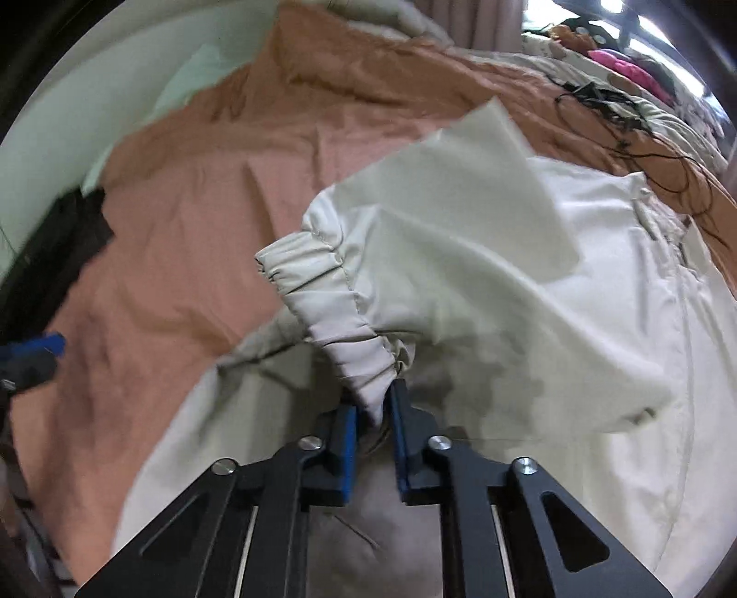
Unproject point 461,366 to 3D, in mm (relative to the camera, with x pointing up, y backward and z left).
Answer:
(-24, -130, -44)

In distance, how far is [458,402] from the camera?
12.8 cm

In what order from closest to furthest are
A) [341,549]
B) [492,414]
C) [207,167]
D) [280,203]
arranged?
[341,549] → [492,414] → [280,203] → [207,167]

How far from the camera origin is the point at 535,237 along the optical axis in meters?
0.14

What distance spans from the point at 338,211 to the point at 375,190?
0.082ft

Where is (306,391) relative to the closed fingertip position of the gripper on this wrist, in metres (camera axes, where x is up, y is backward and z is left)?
(-0.003, -0.015, 0.035)

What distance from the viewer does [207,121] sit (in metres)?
0.40

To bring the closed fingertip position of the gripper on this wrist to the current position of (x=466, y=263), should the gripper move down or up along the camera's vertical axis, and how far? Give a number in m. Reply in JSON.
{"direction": "up", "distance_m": 0.061}

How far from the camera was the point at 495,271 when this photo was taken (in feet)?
0.40

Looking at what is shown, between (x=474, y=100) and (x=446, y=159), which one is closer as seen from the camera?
(x=446, y=159)

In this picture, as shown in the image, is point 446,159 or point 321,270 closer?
point 321,270

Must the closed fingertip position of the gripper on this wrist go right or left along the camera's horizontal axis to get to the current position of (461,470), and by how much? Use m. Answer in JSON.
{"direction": "right", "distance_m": 0.023}

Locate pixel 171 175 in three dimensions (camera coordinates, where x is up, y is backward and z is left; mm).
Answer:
(224, -328, 314)

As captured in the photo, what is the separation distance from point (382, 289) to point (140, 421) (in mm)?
181

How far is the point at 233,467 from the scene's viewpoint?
0.06 m

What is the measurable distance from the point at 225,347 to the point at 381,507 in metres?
0.13

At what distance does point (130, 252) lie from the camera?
236 millimetres

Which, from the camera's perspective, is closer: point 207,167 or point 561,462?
point 561,462

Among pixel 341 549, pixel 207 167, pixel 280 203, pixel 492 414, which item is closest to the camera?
pixel 341 549

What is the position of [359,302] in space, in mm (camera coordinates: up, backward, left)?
(6, -116, 5)

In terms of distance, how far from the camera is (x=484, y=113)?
0.442 feet

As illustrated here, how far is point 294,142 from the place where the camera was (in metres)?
0.32

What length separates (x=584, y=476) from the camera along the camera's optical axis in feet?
0.34

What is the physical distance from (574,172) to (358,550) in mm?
413

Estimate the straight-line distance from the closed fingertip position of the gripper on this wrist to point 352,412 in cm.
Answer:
3.5

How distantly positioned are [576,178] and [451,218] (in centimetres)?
25.5

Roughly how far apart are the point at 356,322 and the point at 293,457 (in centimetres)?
5.7
